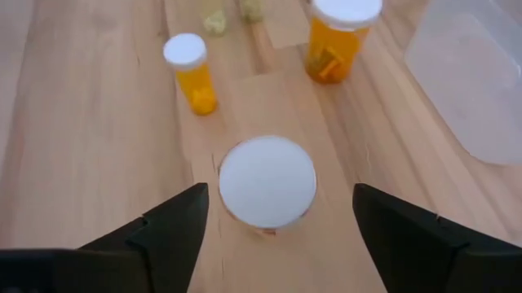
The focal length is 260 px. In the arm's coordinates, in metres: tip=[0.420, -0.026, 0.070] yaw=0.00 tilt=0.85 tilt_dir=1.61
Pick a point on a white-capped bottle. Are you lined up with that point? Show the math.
White-capped bottle: pixel (267, 182)
Where the gripper would land if lowered vertically: (284, 199)
Error right in the image ≈ -0.008 m
Error up in the image ≈ 0.008 m
Image right, in the arm's axes = (cos(yaw), sin(yaw)) = (cos(0.00), sin(0.00)) = (1.000, 0.000)
Image up, in the arm's axes = (-sin(yaw), cos(yaw)) = (0.000, 1.000)
Move = error right × image right + error up × image up = -0.008 × (1.000, 0.000) + 0.008 × (0.000, 1.000) = (-0.008, 0.008) m
New position = tip + move = (0.420, -0.026) + (-0.008, 0.008) = (0.412, -0.018) m
Length of the move = √((-0.008)² + 0.008²) = 0.011 m
Lined up (within 0.02 m)? 0.011 < 0.02, so yes
